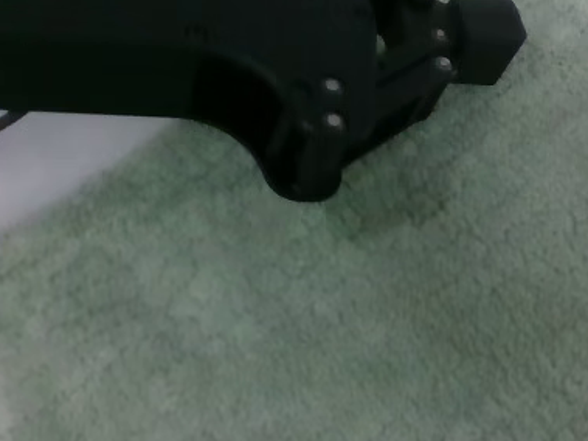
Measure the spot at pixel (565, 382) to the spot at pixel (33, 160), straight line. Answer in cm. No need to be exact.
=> The distance is about 16 centimeters.
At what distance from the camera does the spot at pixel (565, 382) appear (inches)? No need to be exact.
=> Roughly 9 inches from the viewpoint.
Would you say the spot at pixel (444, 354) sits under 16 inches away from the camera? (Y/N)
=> Y
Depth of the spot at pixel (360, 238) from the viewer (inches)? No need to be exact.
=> Around 10 inches.
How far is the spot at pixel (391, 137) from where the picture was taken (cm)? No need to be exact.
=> I'd estimate 25 centimeters.
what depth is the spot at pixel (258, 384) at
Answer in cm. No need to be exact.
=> Looks like 23 centimeters.
